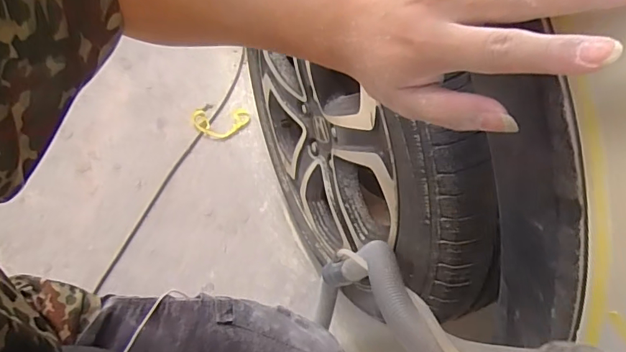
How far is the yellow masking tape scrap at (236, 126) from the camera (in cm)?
112.3
